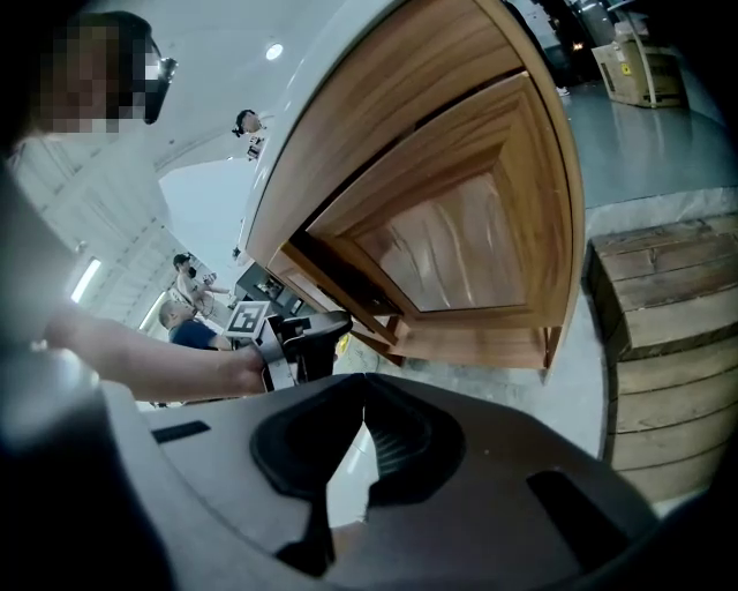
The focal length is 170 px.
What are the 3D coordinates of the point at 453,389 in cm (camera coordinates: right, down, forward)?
(31.1, 35.3, 54.8)

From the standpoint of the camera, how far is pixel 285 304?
3.351 ft

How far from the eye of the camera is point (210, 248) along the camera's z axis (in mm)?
2405

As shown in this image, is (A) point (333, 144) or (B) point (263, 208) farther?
(B) point (263, 208)

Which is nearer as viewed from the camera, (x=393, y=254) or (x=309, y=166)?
(x=309, y=166)

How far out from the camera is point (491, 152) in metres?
0.09

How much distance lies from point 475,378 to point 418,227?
0.60 metres

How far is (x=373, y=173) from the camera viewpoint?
0.13 m

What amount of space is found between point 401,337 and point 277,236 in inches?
23.09

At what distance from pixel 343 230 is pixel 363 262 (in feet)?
0.19

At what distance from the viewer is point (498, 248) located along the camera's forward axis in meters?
0.15

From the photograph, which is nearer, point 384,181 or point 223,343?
point 384,181

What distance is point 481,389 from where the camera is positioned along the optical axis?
0.48m

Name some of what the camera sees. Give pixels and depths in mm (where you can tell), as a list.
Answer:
- floor [507, 386]: 431 mm
- wooden crate [668, 312]
- cabinet [461, 242]: 161 mm

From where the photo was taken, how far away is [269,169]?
164mm

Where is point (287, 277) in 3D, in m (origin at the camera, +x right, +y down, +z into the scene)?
(-0.205, -0.037, 0.422)

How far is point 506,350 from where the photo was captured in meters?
0.40

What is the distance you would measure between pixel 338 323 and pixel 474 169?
244 mm
